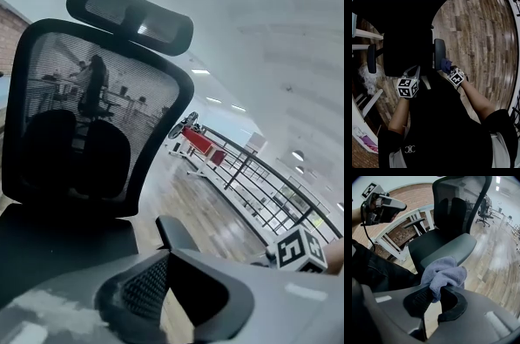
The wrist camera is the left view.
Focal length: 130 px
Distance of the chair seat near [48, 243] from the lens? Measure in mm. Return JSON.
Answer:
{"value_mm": 254}
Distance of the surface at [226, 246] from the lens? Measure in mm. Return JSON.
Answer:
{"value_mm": 1316}
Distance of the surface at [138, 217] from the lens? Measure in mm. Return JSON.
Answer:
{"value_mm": 1120}
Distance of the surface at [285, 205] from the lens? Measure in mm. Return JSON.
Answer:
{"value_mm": 1969}
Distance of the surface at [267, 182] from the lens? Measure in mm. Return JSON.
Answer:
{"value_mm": 2257}
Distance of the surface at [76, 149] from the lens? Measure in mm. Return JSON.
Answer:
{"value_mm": 306}
